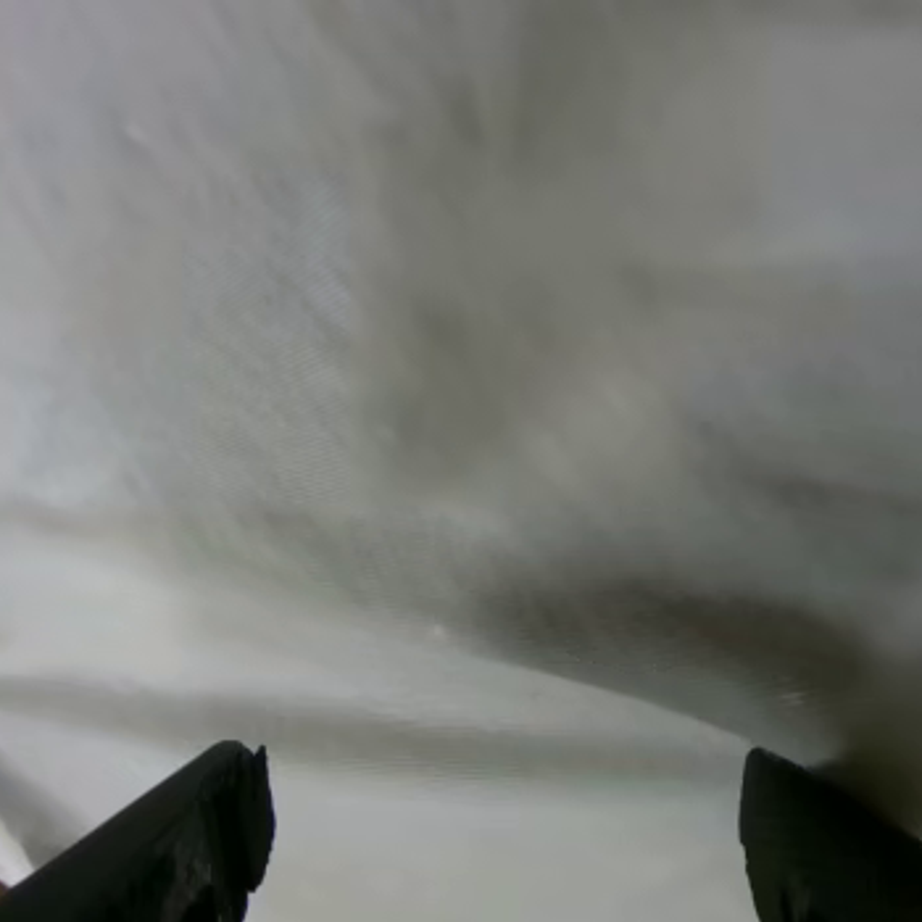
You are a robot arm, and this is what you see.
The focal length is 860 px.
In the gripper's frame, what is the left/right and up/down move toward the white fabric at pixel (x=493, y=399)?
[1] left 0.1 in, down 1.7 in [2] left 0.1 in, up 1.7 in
[2] left 0.1 in, up 1.7 in
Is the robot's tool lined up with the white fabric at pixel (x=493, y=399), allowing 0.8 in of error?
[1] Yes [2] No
[2] No
